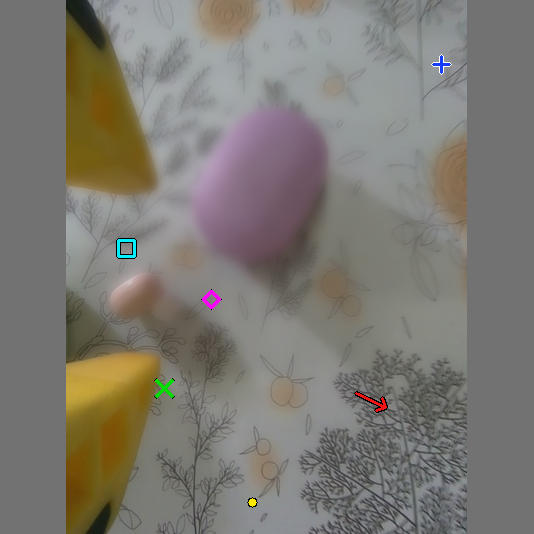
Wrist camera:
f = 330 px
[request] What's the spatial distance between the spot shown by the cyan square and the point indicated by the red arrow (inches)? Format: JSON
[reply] {"result_in": 5.0}
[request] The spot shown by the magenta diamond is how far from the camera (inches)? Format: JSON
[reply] {"result_in": 5.4}
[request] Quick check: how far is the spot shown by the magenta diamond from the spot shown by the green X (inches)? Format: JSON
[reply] {"result_in": 1.6}
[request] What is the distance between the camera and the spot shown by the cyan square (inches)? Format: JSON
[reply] {"result_in": 5.6}
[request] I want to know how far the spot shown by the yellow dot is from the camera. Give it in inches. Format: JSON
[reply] {"result_in": 4.9}
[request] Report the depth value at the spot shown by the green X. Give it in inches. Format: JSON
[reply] {"result_in": 5.2}
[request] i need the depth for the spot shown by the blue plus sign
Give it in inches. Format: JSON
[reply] {"result_in": 5.7}
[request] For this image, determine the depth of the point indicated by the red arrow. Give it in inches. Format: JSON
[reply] {"result_in": 5.0}
